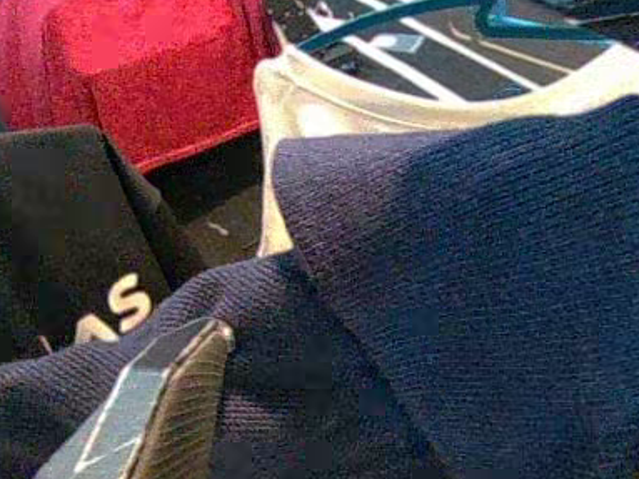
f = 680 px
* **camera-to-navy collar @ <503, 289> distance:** 0.09m
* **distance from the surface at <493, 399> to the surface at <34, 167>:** 0.32m
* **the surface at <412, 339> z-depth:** 0.10m
